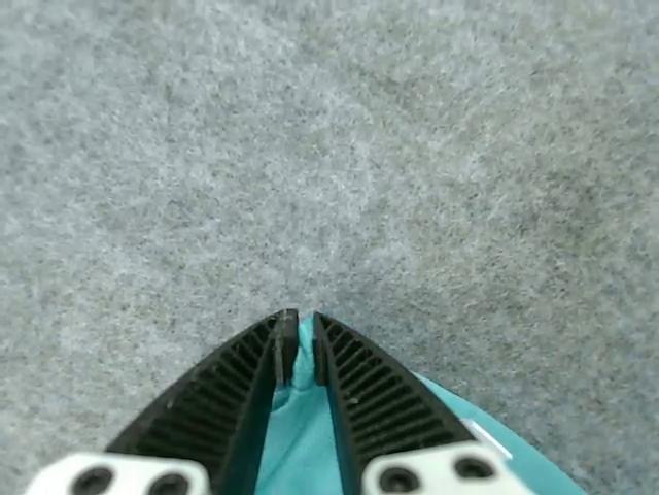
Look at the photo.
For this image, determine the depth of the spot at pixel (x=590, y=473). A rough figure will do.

The camera is 15 cm from the spot at pixel (x=590, y=473).

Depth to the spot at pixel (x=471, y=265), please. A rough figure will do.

It's 14 cm away.

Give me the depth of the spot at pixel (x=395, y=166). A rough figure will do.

I'd estimate 14 cm.

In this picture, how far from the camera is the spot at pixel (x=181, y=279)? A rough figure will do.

It's roughly 14 cm from the lens.

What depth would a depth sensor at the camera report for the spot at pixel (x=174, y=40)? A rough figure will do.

The spot at pixel (x=174, y=40) sits about 13 cm away.

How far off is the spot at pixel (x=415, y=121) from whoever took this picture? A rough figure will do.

About 14 cm.

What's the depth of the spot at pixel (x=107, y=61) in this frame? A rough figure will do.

Its depth is about 13 cm.

